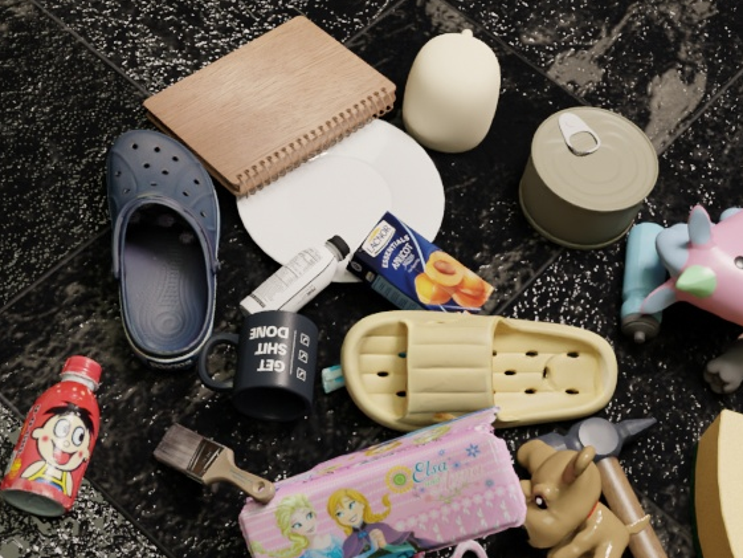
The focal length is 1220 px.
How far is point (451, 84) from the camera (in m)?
1.210
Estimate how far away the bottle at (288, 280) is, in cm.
114.1
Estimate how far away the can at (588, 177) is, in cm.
123.2
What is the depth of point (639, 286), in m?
1.179
